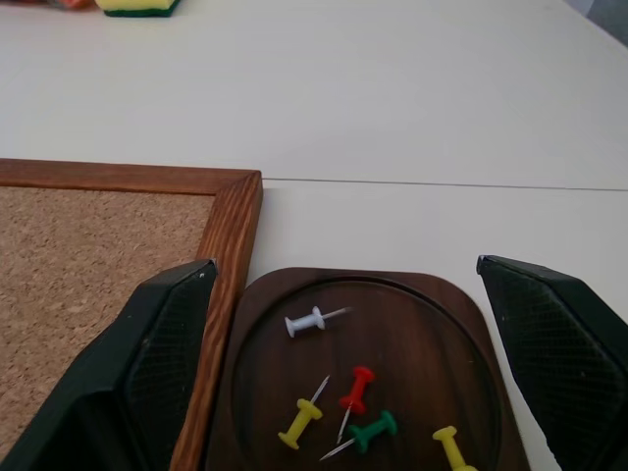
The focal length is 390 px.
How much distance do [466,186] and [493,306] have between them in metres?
0.13

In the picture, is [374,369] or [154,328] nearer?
[154,328]

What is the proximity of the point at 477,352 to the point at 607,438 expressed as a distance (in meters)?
0.08

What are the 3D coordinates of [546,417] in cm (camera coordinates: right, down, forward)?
(4.6, 3.5, 7.5)

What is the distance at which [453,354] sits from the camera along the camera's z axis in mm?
139

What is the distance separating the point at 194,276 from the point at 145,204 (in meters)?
0.10

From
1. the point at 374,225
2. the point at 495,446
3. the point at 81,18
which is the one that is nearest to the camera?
the point at 495,446

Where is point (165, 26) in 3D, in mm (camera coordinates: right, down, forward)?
(-128, -189, 344)

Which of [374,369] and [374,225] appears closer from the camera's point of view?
[374,369]

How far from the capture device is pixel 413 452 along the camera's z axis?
120 mm

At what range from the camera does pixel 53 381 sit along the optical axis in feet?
0.39

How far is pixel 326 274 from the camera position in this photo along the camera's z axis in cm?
15.4

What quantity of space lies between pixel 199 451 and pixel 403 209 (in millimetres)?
140

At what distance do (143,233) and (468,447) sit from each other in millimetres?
142

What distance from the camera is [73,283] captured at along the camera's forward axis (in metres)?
0.14

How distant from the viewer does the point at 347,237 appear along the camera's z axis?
18.2cm

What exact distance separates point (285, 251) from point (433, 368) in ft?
0.26

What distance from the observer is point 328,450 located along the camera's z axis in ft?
0.39

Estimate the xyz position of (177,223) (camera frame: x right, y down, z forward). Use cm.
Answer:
(-5.6, -0.6, 16.4)

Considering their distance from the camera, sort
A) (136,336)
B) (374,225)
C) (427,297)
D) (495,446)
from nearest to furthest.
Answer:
(136,336) < (495,446) < (427,297) < (374,225)

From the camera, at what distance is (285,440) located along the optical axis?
0.12m

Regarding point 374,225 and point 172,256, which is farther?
point 374,225

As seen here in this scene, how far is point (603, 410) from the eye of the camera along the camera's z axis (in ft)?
0.20
